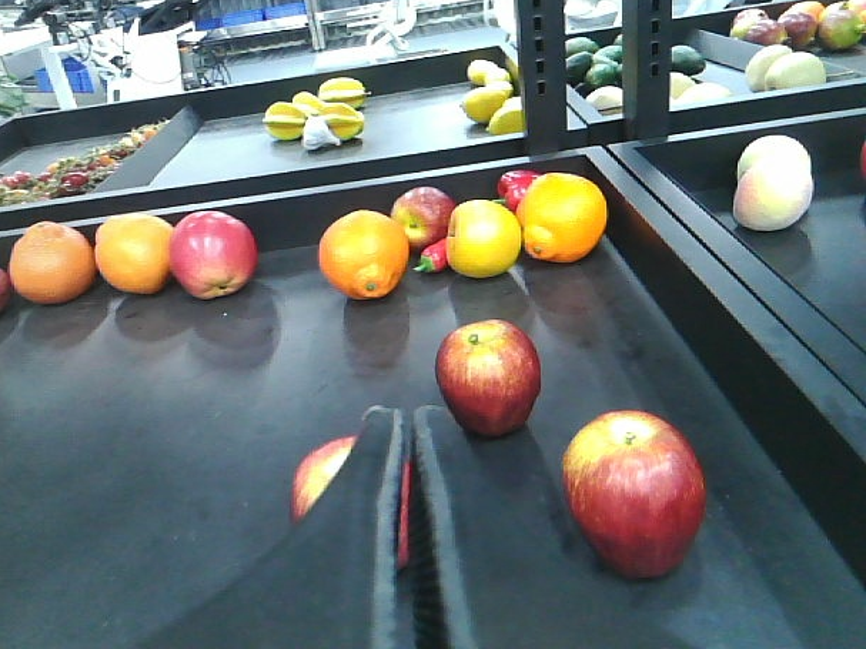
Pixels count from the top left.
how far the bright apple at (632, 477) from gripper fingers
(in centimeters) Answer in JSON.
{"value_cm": 28.2}
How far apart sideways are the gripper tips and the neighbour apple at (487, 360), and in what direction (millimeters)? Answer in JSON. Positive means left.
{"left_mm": -61}
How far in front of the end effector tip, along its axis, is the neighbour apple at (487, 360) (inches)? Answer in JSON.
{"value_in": 13.1}
